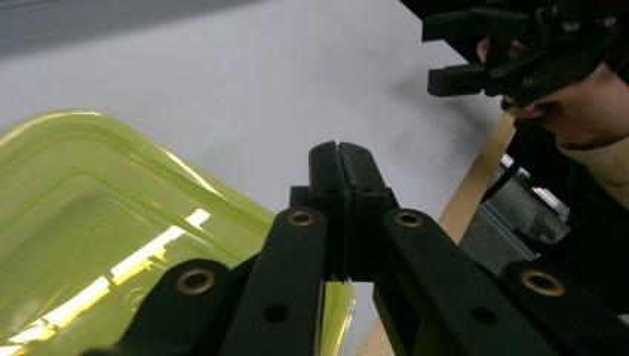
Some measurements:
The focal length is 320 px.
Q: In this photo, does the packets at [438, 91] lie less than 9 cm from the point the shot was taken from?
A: The camera can't see the packets from here.
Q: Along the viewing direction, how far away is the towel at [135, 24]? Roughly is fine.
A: No towel in view, so I can't say.
